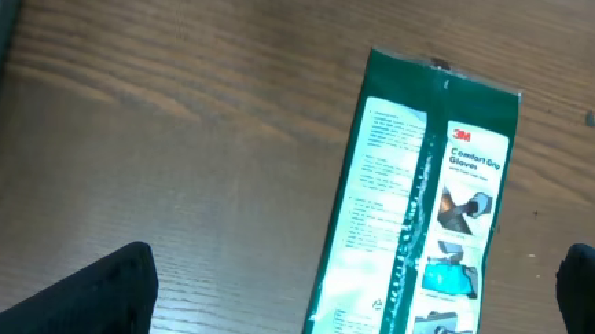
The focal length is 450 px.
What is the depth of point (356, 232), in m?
0.343
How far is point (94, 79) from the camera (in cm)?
32.5
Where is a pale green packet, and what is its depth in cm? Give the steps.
Pixel: (395, 307)
Endpoints: (336, 202), (490, 239)
Apparent size = sqrt((490 - 336)**2 + (239 - 202)**2) = 158 px
Actual size ~ 13.0 cm
Depth = focal length * actual size / apparent size = 450 * 13.0 / 158 = 37.0 cm
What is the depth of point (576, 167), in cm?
40.6
